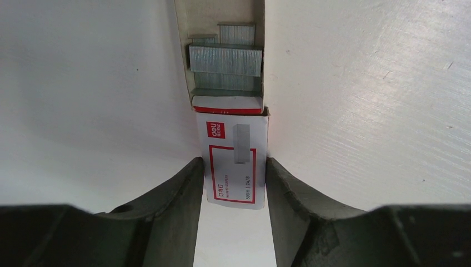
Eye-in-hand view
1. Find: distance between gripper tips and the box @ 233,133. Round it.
Right now, the box @ 233,133 is 3 centimeters from the gripper tips.
